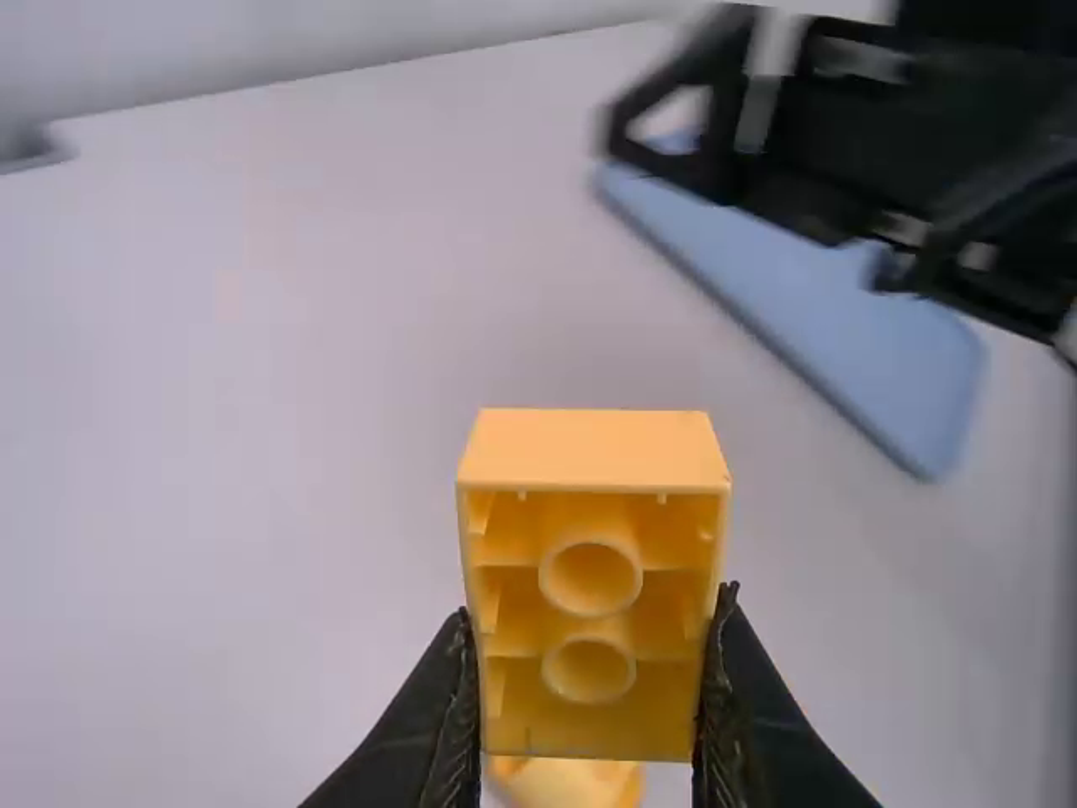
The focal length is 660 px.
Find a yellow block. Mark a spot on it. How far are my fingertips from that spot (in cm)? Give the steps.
Where the fingertips would meet: at (556, 648), depth ≈ 9.5 cm
Yellow block: at (593, 512), depth ≈ 7.7 cm
Forward = object depth - fingertip depth = 7.7 - 9.5 = -1.8 cm
Right of the fingertips ≈ 0.4 cm
Down from the fingertips ≈ -2.3 cm
Distance = sqrt(forward^2 + right^2 + down^2) = sqrt((-1.8)^2 + 0.4^2 + (-2.3)^2) = 2.9 cm
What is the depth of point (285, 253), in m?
0.385
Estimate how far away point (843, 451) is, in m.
0.500
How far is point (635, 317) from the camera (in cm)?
48.9
